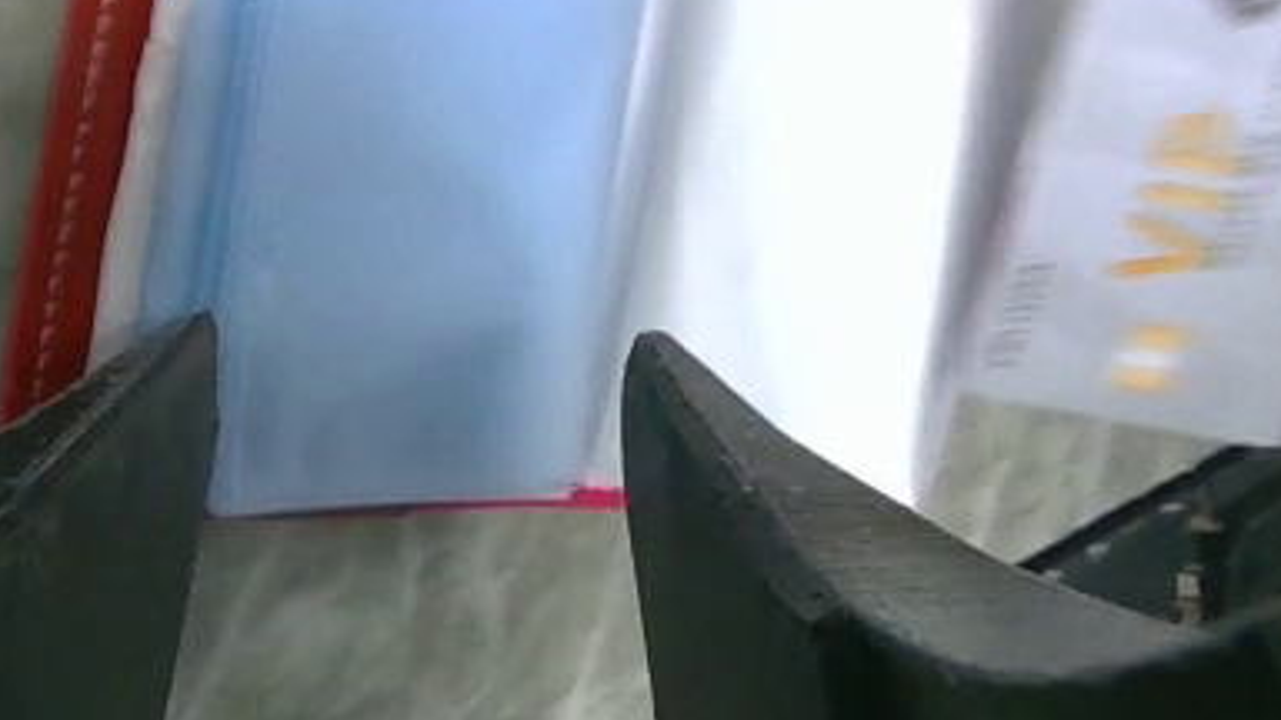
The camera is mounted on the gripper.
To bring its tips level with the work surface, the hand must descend 26 millimetres.
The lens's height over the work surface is 145 millimetres.
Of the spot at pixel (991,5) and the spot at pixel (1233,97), the spot at pixel (1233,97) is higher.
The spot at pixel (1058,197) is 46 millimetres above the work surface.
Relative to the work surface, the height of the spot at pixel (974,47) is 30 millimetres.
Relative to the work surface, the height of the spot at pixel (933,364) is 35 millimetres.
